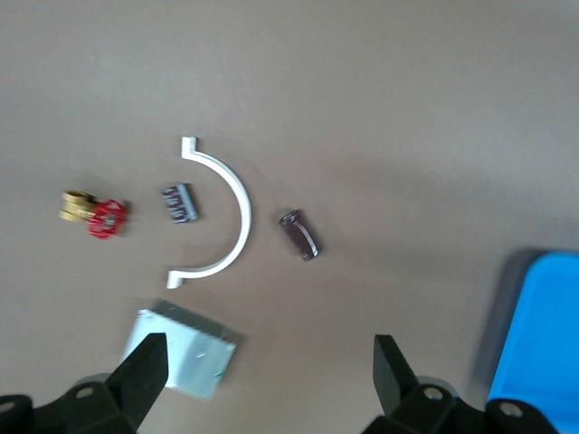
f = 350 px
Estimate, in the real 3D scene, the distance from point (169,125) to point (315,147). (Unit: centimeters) 18.2
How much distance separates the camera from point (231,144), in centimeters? 43.7
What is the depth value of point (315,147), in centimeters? 43.7
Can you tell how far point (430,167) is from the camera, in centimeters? 44.1
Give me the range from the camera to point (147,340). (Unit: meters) 0.140
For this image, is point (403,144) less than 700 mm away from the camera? yes
